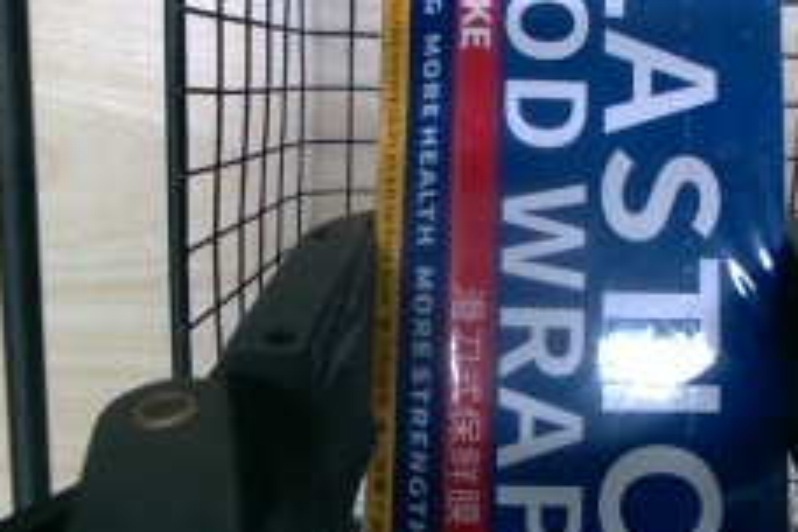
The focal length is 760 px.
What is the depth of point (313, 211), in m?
0.196
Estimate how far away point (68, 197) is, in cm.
19.6
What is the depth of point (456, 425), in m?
0.080
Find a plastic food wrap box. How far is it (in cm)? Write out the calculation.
Location: (593, 201)
Opposite edges: (383, 220), (785, 220)
Size in pixels = 785 − 383 = 402 px
Physical size ≈ 4.5 cm
Distance = focal length × physical size / size in pixels = 760 × 4.5 / 402 = 8.5 cm
